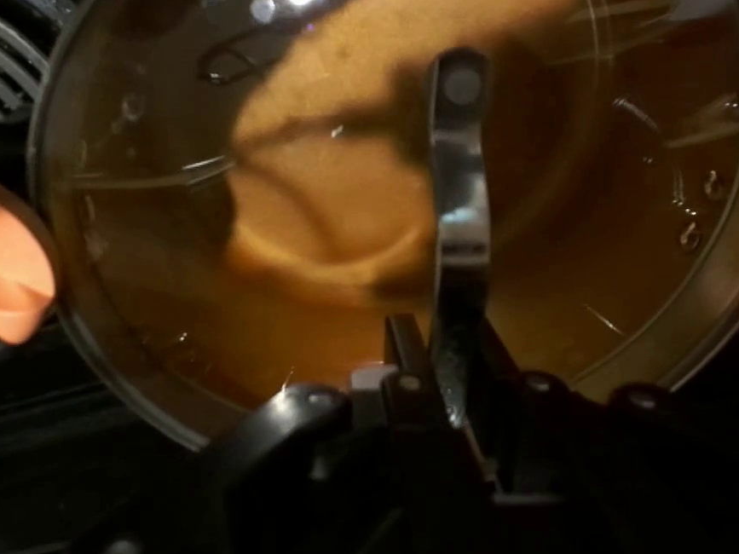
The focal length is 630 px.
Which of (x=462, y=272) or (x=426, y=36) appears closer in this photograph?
(x=462, y=272)

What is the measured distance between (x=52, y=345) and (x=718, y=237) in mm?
350

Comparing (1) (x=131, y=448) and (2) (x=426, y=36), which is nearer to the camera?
(2) (x=426, y=36)

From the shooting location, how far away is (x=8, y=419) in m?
0.39

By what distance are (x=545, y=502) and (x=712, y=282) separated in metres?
0.15

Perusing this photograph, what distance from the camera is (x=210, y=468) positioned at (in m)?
0.10

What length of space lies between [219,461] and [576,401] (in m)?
0.07

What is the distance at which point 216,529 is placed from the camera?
0.09 meters

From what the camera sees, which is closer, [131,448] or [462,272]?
[462,272]

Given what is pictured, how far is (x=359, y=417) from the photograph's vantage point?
4.90 inches

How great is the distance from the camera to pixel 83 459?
383mm

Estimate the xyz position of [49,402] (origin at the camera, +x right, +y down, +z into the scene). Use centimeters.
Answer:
(-20.7, 8.2, 39.0)

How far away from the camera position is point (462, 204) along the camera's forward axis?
14.7 cm

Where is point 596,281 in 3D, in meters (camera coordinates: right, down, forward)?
(0.083, 0.002, 0.237)

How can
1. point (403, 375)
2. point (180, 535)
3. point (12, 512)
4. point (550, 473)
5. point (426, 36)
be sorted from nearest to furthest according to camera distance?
point (180, 535) → point (550, 473) → point (403, 375) → point (426, 36) → point (12, 512)

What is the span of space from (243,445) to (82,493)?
32.5cm

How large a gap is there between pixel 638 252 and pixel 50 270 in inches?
7.68

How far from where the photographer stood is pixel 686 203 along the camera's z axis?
0.22 meters

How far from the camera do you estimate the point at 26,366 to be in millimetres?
377

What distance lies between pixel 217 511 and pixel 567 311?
0.588 feet

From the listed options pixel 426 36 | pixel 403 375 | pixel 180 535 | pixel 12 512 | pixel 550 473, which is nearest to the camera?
pixel 180 535

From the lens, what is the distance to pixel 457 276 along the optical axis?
14.9cm

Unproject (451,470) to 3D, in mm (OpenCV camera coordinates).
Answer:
(12, 29, 94)
